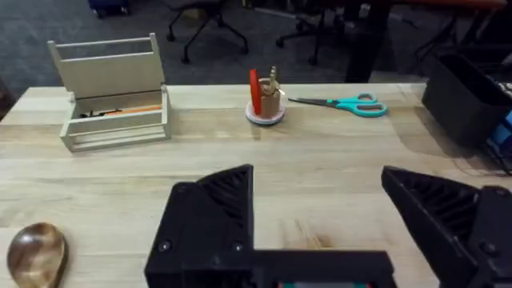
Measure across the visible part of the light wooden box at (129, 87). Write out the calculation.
Actual size ≈ 18.1 cm
Endpoints: (71, 95), (164, 83)
Size in pixels = √((164 − 71)² + (95 − 83)²) = 94 px
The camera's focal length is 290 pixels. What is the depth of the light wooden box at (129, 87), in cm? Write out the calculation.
Distance from the camera = focal length × actual size ÷ size in pixels = 290 × 18.1 ÷ 94 = 55.8 cm
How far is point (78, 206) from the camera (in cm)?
46.0
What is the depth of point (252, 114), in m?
0.592
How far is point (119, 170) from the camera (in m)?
0.510
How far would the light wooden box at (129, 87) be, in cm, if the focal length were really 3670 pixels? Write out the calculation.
Distance from the camera = focal length × actual size ÷ size in pixels = 3670 × 18.1 ÷ 94 = 706.7 cm
